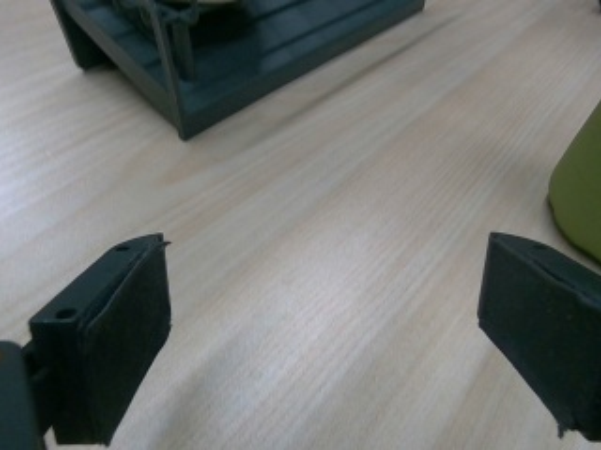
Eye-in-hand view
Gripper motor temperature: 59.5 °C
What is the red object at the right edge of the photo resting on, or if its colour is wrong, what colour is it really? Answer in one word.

Green

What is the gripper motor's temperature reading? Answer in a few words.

59.5 °C

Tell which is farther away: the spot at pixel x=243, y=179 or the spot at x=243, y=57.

the spot at x=243, y=57

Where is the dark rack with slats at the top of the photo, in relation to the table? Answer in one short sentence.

The dark slatted rack is on the table.

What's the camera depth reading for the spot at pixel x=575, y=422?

6.8 centimeters

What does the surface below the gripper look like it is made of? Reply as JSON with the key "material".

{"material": "wood"}

